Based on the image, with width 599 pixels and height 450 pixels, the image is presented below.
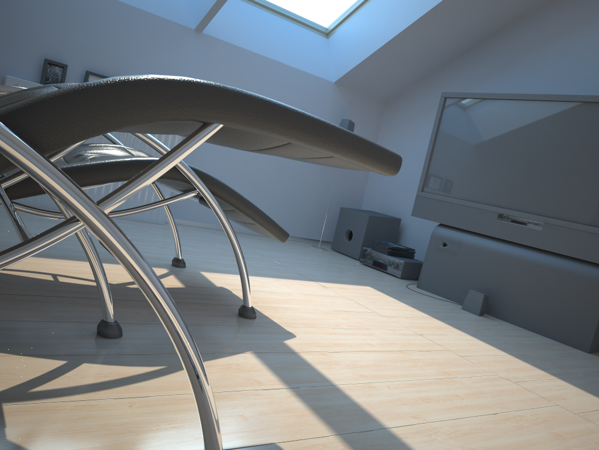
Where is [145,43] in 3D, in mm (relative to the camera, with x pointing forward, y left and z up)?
(3778, 1123, 1319)

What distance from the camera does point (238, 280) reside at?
8.85 ft

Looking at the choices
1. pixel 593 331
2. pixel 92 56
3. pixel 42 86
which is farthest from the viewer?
pixel 92 56

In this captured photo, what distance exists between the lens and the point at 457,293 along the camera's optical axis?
3.53 meters

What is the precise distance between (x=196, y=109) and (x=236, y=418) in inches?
30.1

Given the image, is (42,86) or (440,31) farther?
(440,31)

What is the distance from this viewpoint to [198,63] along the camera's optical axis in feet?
13.2

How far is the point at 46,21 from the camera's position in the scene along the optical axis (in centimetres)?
341

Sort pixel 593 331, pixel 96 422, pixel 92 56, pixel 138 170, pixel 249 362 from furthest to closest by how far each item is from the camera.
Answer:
pixel 92 56 > pixel 593 331 > pixel 138 170 > pixel 249 362 > pixel 96 422

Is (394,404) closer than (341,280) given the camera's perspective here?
Yes

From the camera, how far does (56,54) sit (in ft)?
11.4

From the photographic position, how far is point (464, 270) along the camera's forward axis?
3.52 metres

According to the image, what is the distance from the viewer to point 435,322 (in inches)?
109

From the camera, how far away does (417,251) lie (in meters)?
4.58

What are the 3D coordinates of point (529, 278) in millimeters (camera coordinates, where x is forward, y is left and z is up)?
(3187, -1410, -325)

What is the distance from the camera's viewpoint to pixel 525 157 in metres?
3.34

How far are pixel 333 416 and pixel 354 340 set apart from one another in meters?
0.75

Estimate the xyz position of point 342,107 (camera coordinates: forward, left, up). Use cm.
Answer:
(487, -40, 110)

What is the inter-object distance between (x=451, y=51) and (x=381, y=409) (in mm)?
3711

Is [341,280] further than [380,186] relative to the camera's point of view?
No

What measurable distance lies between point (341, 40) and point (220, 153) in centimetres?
159

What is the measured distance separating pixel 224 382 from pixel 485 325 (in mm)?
2041

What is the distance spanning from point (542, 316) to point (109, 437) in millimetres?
2752
